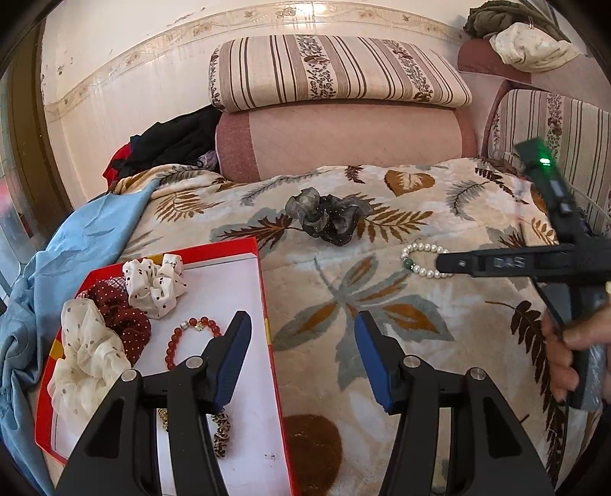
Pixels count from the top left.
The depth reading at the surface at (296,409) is 14.4 centimetres.
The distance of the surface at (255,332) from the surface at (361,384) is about 10.0 centimetres.
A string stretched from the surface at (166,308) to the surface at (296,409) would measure 15.5 centimetres.
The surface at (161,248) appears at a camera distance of 32.5 centimetres.
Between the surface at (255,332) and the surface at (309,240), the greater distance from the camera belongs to the surface at (309,240).
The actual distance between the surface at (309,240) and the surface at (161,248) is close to 23.6 centimetres.
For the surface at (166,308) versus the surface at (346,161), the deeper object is the surface at (346,161).
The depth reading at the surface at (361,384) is 15.6 centimetres.
